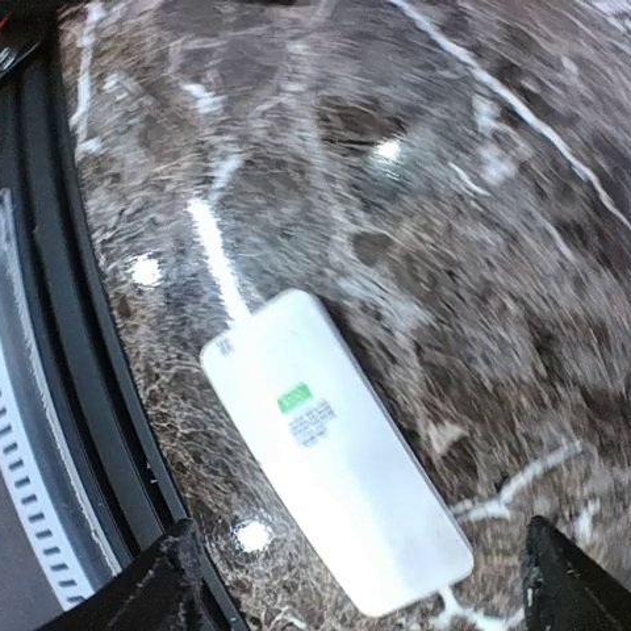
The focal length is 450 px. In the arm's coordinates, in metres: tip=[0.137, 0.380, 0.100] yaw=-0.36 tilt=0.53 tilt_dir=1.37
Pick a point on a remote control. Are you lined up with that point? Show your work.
Remote control: at (334, 454)
Going straight down, the gripper lands at: (379, 466)
Error right in the image: about -0.018 m
Error up in the image: about 0.004 m
Image right, in the arm's axes = (cos(yaw), sin(yaw)) = (cos(-0.36), sin(-0.36)) = (0.936, -0.352)
Image up, in the arm's axes = (-sin(yaw), cos(yaw)) = (0.352, 0.936)
Move = error right * image right + error up * image up = -0.018 * (0.936, -0.352) + 0.004 * (0.352, 0.936) = (-0.015, 0.010) m
Target = tip + move = (0.137, 0.380) + (-0.015, 0.010) = (0.122, 0.390) m
Distance to move = sqrt((-0.015)^2 + 0.010^2) = 0.018 m
Lined up (within 0.02 m)? 0.018 < 0.02, so yes
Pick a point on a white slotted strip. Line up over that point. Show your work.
White slotted strip: at (4, 396)
Going straight down, the gripper lands at: (379, 466)
Error right in the image: about -0.219 m
Error up in the image: about 0.014 m
Image right, in the arm's axes = (cos(yaw), sin(yaw)) = (cos(-0.36), sin(-0.36)) = (0.936, -0.352)
Image up, in the arm's axes = (-sin(yaw), cos(yaw)) = (0.352, 0.936)
Move = error right * image right + error up * image up = -0.219 * (0.936, -0.352) + 0.014 * (0.352, 0.936) = (-0.200, 0.090) m
Target = tip + move = (0.137, 0.380) + (-0.200, 0.090) = (-0.063, 0.470) m
Distance to move = sqrt((-0.200)^2 + 0.090^2) = 0.219 m
Lined up already (within 0.02 m)? 0.219 >= 0.02, so no
